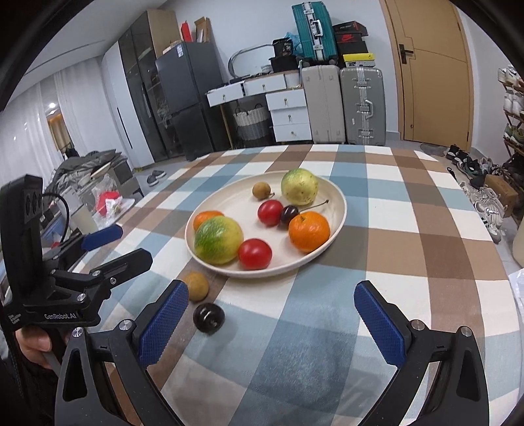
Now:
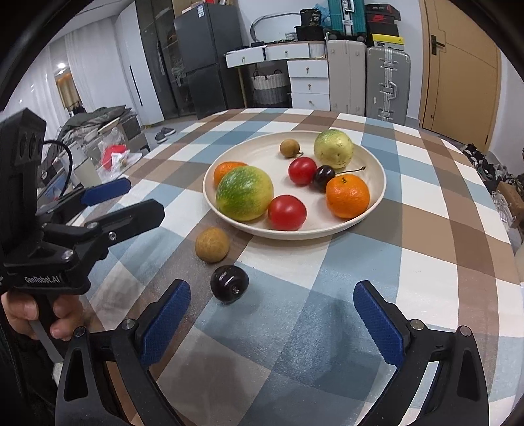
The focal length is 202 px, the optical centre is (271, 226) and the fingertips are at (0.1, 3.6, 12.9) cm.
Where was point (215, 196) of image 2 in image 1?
[193, 244]
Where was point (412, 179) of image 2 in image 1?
[380, 200]
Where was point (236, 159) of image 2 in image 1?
[212, 208]
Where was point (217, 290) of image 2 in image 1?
[198, 323]
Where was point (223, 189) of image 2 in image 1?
[198, 239]
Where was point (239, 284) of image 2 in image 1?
[216, 318]
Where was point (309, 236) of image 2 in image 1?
[276, 272]
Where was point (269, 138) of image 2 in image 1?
[242, 183]
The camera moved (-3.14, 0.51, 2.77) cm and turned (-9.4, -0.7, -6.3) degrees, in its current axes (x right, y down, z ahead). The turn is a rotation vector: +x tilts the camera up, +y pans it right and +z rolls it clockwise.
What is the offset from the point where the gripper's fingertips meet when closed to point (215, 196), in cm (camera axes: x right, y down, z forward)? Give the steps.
Match in image 1: (193, 244)
Lens distortion: too large to triangulate
Depth by eye ≈ 22.6 cm
Right of the camera ≈ -6.6 cm
Down from the camera ≈ -3.5 cm
From the fingertips = (right, down, depth) - fingertips = (-6.6, -3.5, 22.6) - (0.1, 3.6, 12.9) = (-6.7, -7.1, 9.7) cm
Between the fingers? no
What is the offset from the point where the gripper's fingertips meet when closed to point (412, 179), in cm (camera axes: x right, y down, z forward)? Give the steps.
Match in image 1: (380, 200)
Lens distortion: too large to triangulate
Depth by eye ≈ 24.3 cm
Right of the camera ≈ 21.2 cm
Down from the camera ≈ -7.2 cm
From the fingertips = (right, down, depth) - fingertips = (21.2, -7.2, 24.3) - (0.1, 3.6, 12.9) = (21.1, -10.8, 11.4) cm
Between the fingers? no
